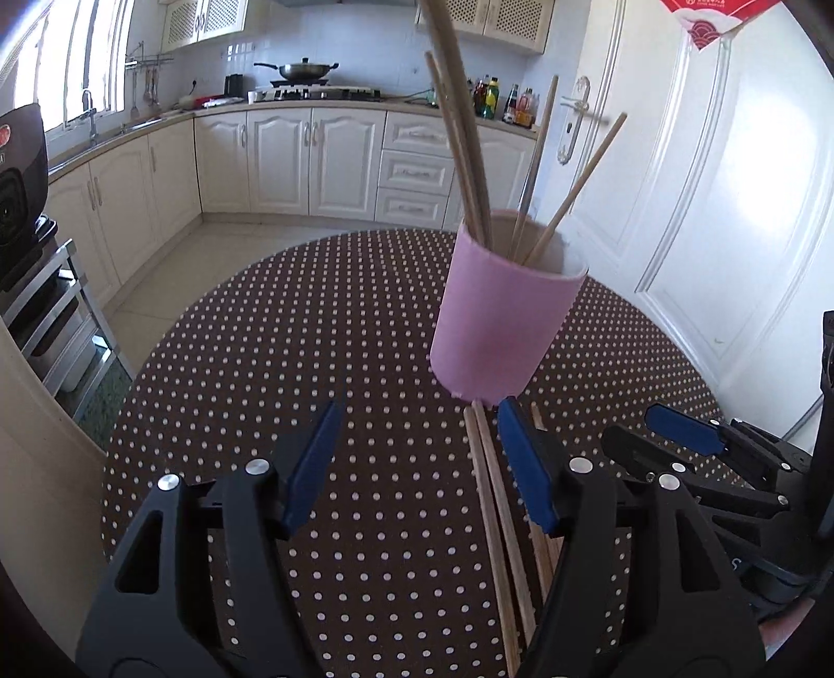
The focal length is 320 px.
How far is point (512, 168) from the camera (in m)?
1.562
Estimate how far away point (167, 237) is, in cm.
137.9
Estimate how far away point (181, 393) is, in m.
0.176
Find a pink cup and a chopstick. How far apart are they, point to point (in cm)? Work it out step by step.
Pink cup: pixel (502, 312), depth ≈ 16.7 cm
Chopstick: pixel (542, 243), depth ≈ 20.0 cm
Gap in the image plane ≈ 6.1 cm
Depth gap = 20.0 − 16.7 = 3.3 cm
Straight-line distance = √(gap in the image plane² + depth gap²) = √(6.1² + 3.3²) = 6.9 cm
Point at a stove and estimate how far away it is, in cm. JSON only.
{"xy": [319, 90], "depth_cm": 140.8}
